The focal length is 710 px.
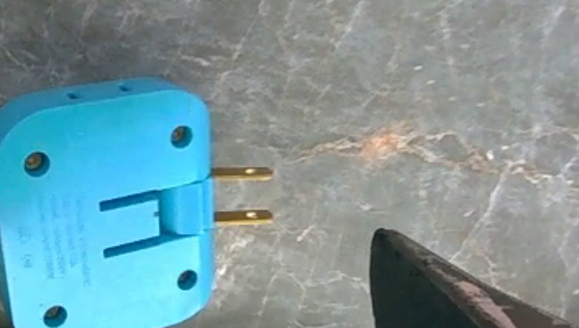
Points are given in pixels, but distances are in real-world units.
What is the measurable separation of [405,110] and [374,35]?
29 mm

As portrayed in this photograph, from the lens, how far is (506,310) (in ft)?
0.349

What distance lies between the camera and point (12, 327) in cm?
17.4

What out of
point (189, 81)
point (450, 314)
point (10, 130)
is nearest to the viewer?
point (450, 314)

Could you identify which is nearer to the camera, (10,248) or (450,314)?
(450,314)

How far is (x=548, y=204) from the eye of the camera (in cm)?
28.9

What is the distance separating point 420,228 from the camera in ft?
0.829

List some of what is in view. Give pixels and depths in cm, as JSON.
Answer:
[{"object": "flat blue adapter", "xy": [95, 212], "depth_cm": 16.3}]

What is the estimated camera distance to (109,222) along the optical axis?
0.545 ft

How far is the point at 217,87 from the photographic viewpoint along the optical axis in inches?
7.48

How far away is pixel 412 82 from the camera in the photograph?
9.01 inches

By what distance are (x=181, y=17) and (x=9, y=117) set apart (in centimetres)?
5.1

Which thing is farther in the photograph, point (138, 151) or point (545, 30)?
point (545, 30)

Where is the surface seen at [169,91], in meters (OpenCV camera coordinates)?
(-0.029, -0.017, 0.166)

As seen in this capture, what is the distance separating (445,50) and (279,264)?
85mm

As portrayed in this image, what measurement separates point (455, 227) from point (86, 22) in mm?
155

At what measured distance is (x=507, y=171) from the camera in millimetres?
268

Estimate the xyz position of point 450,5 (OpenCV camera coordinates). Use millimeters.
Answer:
(48, -49, 228)
